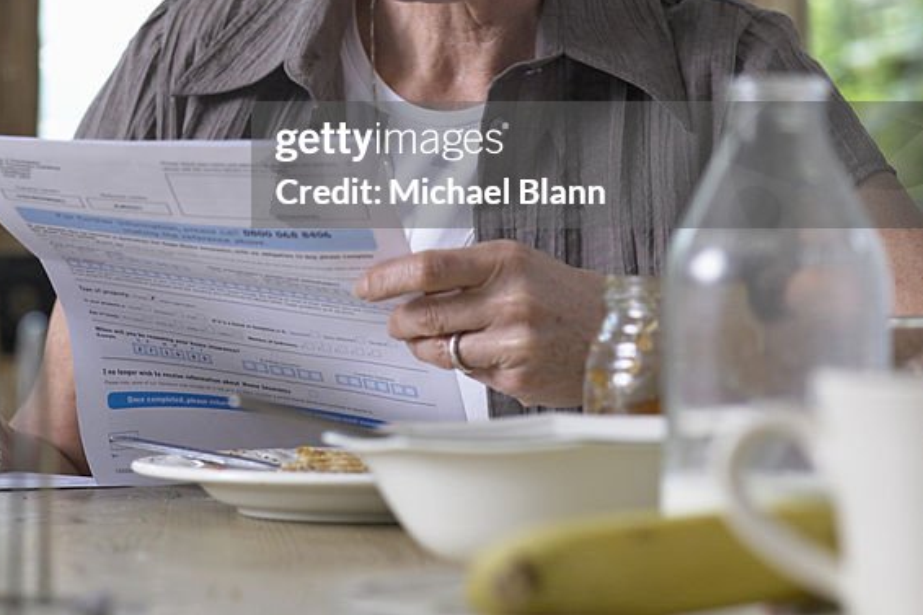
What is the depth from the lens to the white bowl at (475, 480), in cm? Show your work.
Edge pixels: (334, 446), (658, 419)
Physical size across the view ≈ 11.2 cm
Apparent size = √((658 - 334)² + (446 - 419)²) = 325 px
Focal length ≈ 4420 px
Distance from the camera = focal length · physical size / apparent size = 4420 · 11.2 / 325 = 152.3 cm
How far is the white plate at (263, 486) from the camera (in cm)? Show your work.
Edge pixels: (139, 478), (373, 478)
Physical size across the view ≈ 9.2 cm
Apparent size = 373 - 139 = 234 px
Distance from the camera = focal length · physical size / apparent size = 4420 · 9.2 / 234 = 173.8 cm
